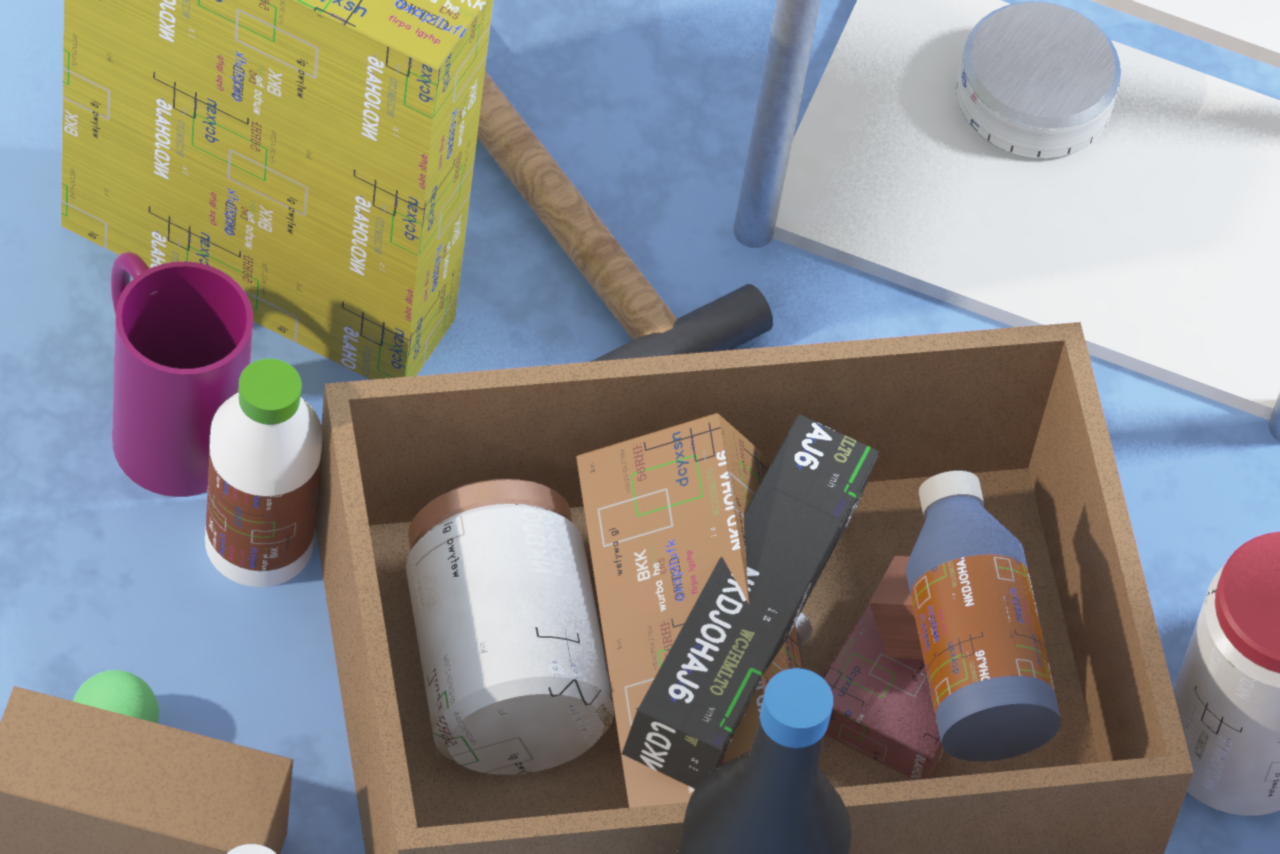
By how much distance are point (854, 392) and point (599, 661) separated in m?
0.20

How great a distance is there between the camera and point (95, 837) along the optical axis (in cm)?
254.3

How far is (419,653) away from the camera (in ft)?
8.78

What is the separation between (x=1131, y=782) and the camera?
2541 millimetres

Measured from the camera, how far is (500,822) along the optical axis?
2492 millimetres

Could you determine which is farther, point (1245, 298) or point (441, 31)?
point (1245, 298)

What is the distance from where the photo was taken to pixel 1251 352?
110.86 inches

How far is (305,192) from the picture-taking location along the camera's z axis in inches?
104.91

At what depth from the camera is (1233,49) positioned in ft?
8.49

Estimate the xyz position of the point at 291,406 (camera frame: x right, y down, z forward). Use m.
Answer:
(-0.168, -0.010, 2.586)

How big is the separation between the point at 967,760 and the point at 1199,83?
1.641 feet

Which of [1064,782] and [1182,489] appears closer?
[1064,782]

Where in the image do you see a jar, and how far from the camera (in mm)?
(507,628), 2585 mm

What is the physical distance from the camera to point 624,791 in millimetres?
2643

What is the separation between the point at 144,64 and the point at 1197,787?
2.069 feet

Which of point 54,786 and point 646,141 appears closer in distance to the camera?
point 54,786

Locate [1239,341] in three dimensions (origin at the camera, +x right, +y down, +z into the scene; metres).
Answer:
(0.314, -0.045, 2.819)

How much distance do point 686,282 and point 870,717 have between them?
11.49 inches
